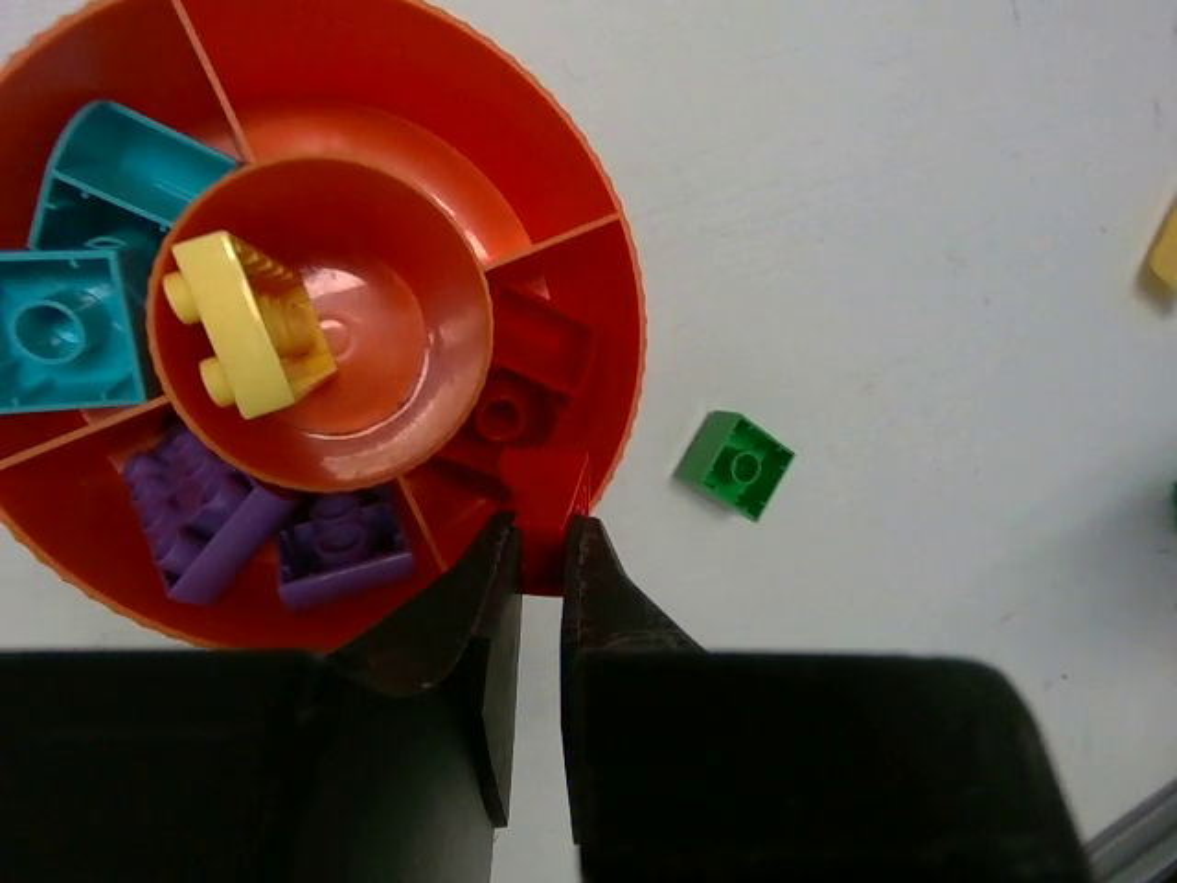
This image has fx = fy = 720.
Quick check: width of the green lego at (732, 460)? 3.8 cm.
